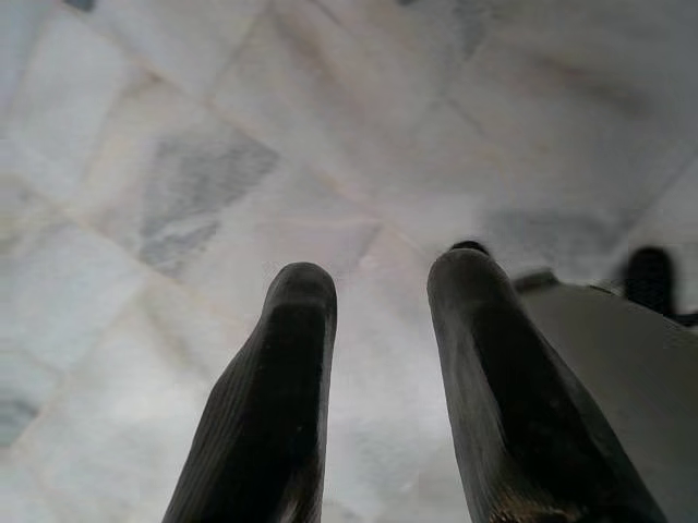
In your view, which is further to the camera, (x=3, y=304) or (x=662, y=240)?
(x=3, y=304)

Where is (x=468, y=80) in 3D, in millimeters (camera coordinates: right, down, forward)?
(158, -252, 610)

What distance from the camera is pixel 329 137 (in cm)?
63.2

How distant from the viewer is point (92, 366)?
70.8cm

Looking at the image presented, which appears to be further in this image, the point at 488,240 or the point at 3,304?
the point at 3,304

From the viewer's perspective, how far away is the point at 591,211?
2.010ft

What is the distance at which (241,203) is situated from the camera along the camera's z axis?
65.3cm

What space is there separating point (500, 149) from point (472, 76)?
0.11m

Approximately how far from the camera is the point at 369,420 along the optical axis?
26.03 inches

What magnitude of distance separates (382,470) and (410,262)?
316 millimetres

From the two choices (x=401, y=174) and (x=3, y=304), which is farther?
(x=3, y=304)

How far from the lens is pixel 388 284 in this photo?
0.64 meters

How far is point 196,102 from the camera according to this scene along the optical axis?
2.119ft

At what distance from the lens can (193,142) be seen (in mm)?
651

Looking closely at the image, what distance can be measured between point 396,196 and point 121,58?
45.9 centimetres

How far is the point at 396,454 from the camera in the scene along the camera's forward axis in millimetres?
663

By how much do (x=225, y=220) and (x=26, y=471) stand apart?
569 millimetres

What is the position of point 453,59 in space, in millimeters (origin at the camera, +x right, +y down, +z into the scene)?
(137, -281, 610)

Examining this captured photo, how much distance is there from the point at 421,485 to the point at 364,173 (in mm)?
470

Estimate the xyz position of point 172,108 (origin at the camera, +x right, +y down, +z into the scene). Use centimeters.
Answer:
(-26.7, -22.7, 65.0)

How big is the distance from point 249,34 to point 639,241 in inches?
24.46
